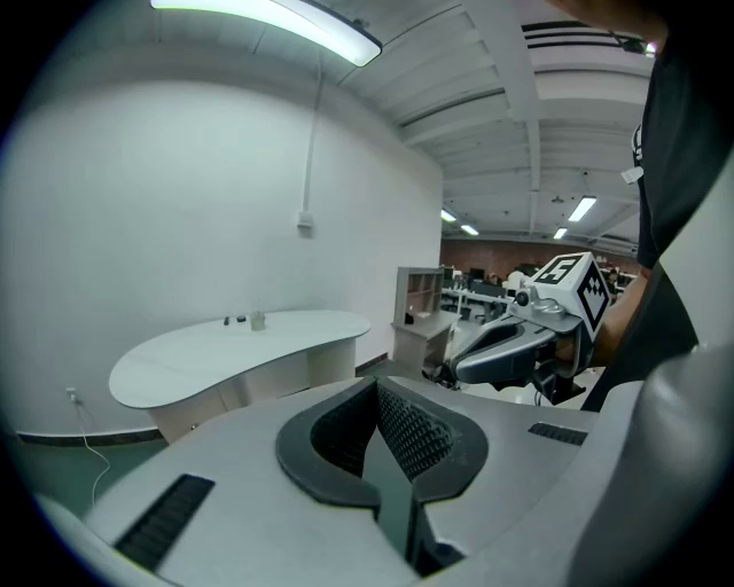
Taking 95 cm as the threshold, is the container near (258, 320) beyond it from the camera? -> no
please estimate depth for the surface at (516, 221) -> 377.4 cm
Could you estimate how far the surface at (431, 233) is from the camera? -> 215.7 cm
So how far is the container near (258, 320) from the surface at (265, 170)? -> 86.1 cm
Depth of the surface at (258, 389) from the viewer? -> 98.1 cm
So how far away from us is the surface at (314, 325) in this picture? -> 88.1 cm
